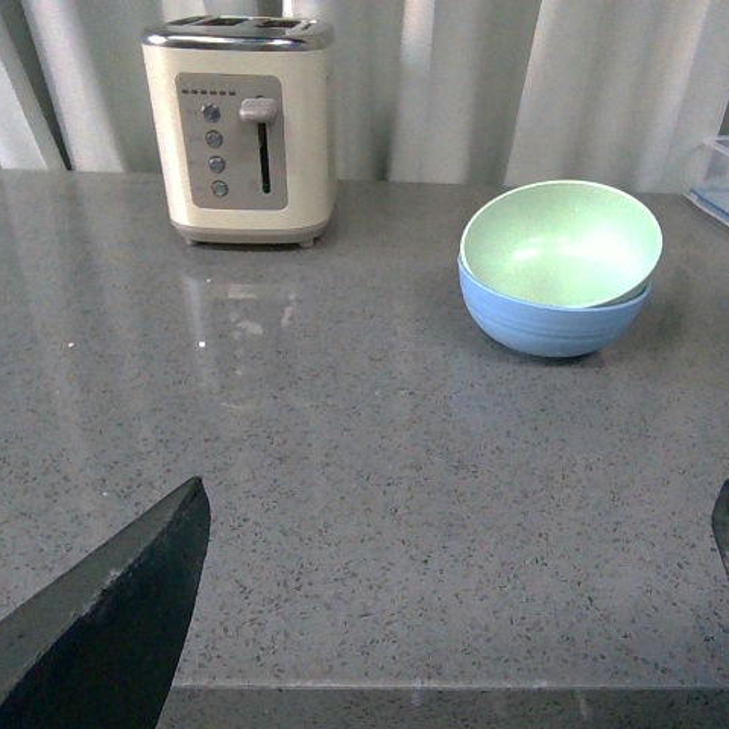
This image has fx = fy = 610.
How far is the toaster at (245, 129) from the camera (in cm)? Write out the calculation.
Physical size ≈ 14.7 cm
Edges: (157, 131), (333, 128)
Apparent size = √((333 - 157)² + (131 - 128)²) = 176 px
Depth = focal length · physical size / apparent size = 610 · 14.7 / 176 = 50.9 cm
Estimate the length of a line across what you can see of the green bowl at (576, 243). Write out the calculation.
Physical size ≈ 13.2 cm
Edges: (460, 244), (661, 244)
Apparent size = 661 - 460 = 201 px
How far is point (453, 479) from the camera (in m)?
0.32
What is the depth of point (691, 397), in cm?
39.8
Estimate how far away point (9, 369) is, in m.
0.39
